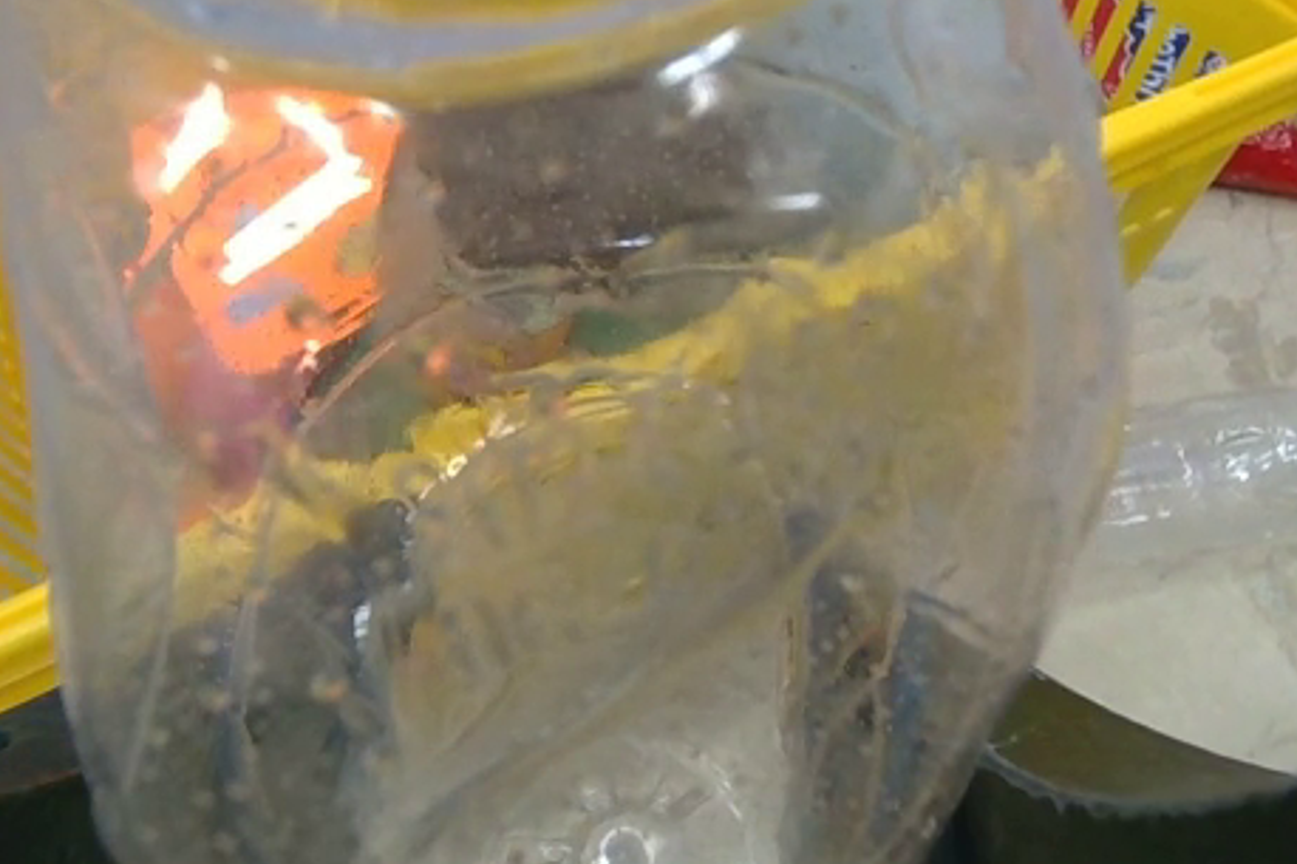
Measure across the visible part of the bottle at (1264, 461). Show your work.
Physical span ≈ 6.8 cm
Edge pixels: (1256, 393), (1275, 545)
Apparent span = sqrt((1275 - 1256)^2 + (545 - 393)^2) = 153 px
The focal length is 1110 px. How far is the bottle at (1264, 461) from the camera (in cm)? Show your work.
Distance = focal length * physical span / apparent span = 1110 * 6.8 / 153 = 49.3 cm
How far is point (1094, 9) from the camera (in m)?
0.403
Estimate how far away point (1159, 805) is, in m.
0.041
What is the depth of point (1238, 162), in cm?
59.8
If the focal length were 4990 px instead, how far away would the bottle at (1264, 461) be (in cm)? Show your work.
Distance = focal length * physical span / apparent span = 4990 * 6.8 / 153 = 221.8 cm
